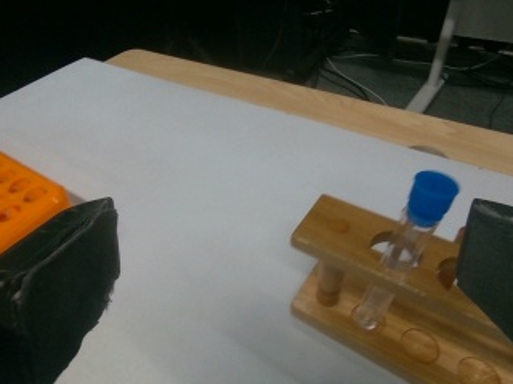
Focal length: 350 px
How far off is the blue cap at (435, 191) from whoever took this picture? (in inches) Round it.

about 5 inches

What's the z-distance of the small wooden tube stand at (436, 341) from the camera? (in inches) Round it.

about 8 inches

